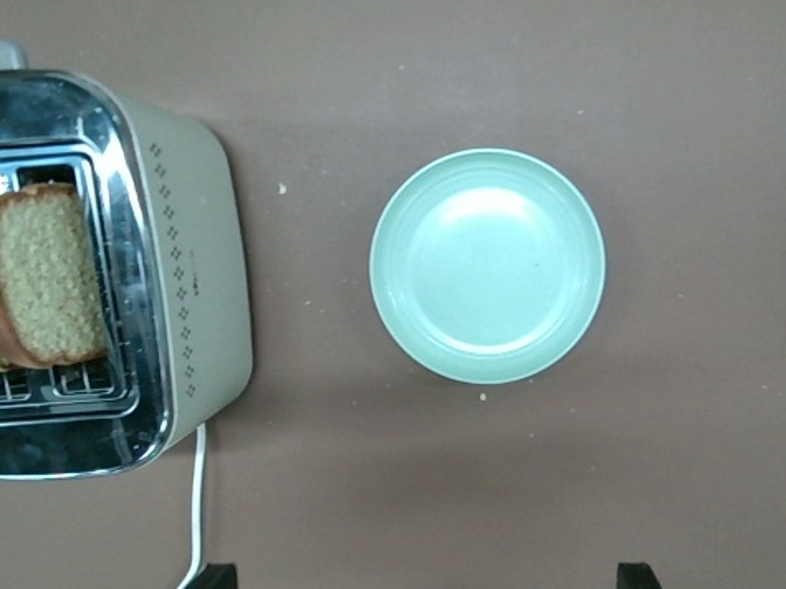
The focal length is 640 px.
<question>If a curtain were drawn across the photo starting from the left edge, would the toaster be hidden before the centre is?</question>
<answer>Yes.</answer>
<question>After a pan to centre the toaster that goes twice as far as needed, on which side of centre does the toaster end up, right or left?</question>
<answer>Right.</answer>
